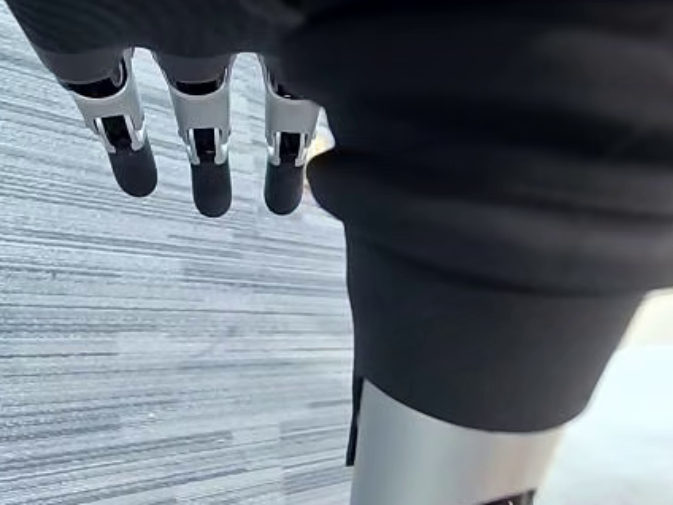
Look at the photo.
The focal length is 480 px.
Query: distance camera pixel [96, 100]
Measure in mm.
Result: 124
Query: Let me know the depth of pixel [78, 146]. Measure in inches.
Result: 23.6
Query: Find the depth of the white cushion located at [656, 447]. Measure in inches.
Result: 39.7
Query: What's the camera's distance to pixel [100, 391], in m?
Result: 0.545
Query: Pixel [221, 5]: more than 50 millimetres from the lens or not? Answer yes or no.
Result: Yes.
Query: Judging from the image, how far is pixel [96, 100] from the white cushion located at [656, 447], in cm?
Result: 121.6
